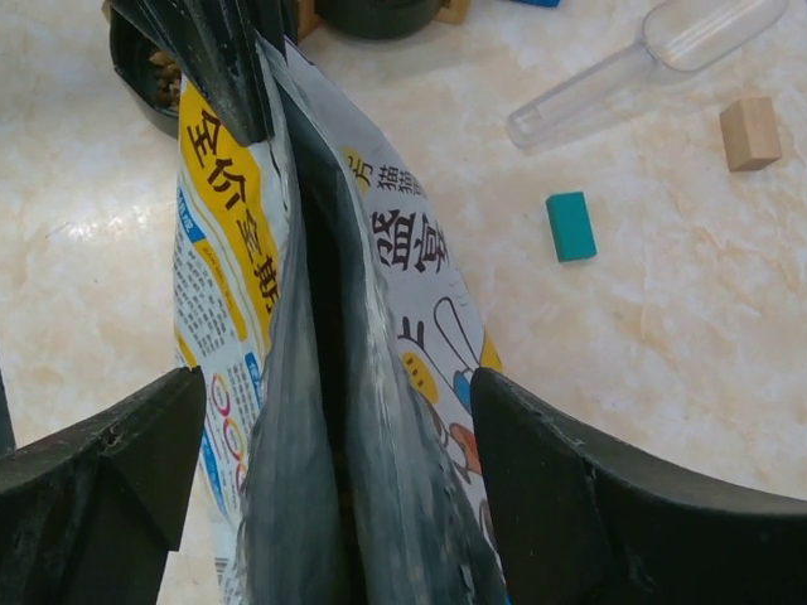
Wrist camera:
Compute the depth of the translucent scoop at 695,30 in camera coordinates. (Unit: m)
Close to 0.415 metres.
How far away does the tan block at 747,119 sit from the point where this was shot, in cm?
Estimated at 41.5 centimetres.
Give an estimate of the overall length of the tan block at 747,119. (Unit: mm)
It's 56 millimetres long.
